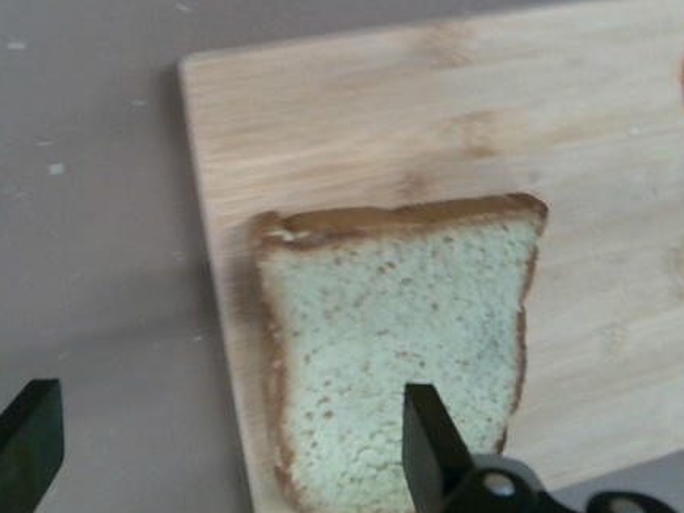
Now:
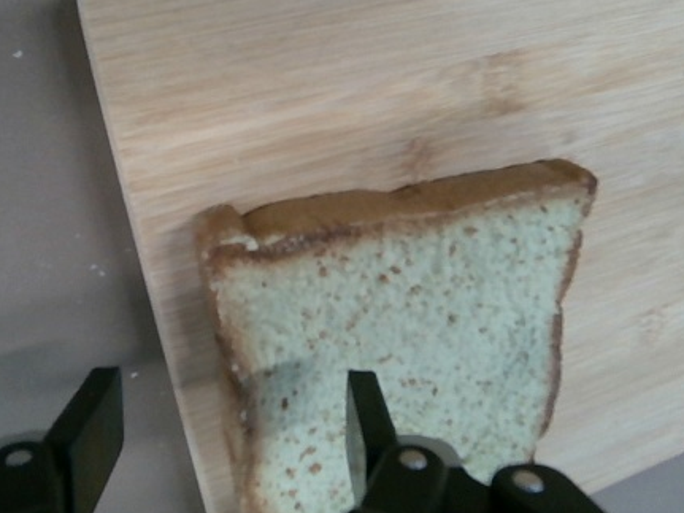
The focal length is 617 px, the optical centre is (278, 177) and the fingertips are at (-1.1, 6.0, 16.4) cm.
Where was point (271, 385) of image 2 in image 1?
[297, 343]
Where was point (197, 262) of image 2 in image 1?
[250, 251]
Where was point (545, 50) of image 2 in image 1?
[510, 111]
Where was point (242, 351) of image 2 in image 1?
[277, 315]
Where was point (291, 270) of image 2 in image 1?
[315, 258]
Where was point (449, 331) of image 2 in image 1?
[433, 316]
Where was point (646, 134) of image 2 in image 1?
[598, 178]
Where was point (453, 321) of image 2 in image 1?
[435, 309]
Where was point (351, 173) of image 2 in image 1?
[363, 195]
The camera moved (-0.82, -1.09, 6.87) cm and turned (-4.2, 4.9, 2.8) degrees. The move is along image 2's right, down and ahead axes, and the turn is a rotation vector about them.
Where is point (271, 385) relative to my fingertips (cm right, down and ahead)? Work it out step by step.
Same point in image 1: (297, 343)
Lens distortion: small
With the camera's turn undone = (297, 343) rotated by (4.2, -4.9, -2.8) degrees = (251, 296)
Parallax in y = 296 - 385 = -89 px
Pixels from centre = 296 - 177 = 119 px
Depth = (focal length * move down - pixels from centre * move ahead) / parallax = (617 * (-1.09) - 119 * 6.87) / (-89) = (-672.53 - 817.53) / (-89) = -1490.06 / (-89) = 16.7 cm
Right of the camera = (x - centre x) * depth / focal length = (271 - 278) * 16.7 / 617 = -0.2 cm
Down from the camera = (y - centre y) * depth / focal length = (385 - 177) * 16.7 / 617 = 5.6 cm
Offset = (right, down, depth) - fingertips = (-0.2, 5.6, 16.7) - (-1.1, 6.0, 16.4) = (0.9, -0.4, 0.3) cm
Between the fingers? yes
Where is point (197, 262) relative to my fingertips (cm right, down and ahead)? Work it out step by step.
Same point in image 1: (250, 251)
Lens distortion: small
With the camera's turn undone = (250, 251) rotated by (4.2, -4.9, -2.8) degrees = (200, 208)
Parallax in y = 208 - 262 = -54 px
Pixels from centre = 208 - 177 = 31 px
Depth = (focal length * move down - pixels from centre * move ahead) / parallax = (617 * (-1.09) - 31 * 6.87) / (-54) = (-672.53 - 212.97) / (-54) = -885.5 / (-54) = 16.4 cm
Right of the camera = (x - centre x) * depth / focal length = (197 - 278) * 16.4 / 617 = -2.2 cm
Down from the camera = (y - centre y) * depth / focal length = (262 - 177) * 16.4 / 617 = 2.3 cm
Offset = (right, down, depth) - fingertips = (-2.2, 2.3, 16.4) - (-1.1, 6.0, 16.4) = (-1.1, -3.7, 0.0) cm
Between the fingers? no
